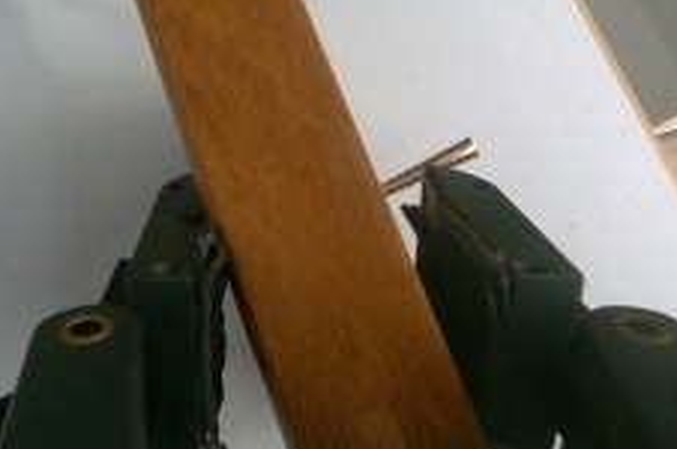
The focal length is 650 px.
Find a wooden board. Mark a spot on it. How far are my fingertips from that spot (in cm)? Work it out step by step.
Where the fingertips would meet: at (320, 223), depth ~ 11.2 cm
Wooden board: at (381, 432), depth ~ 7.5 cm
Ahead = object depth - fingertip depth = 7.5 - 11.2 = -3.7 cm
Right of the fingertips ~ 0.4 cm
Down from the fingertips ~ 2.2 cm
Total distance = sqrt(ahead**2 + right**2 + down**2) = sqrt((-3.7)**2 + 0.4**2 + 2.2**2) = 4.3 cm
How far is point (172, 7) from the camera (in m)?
0.090
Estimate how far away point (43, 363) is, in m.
0.064
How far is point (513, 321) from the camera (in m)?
0.075
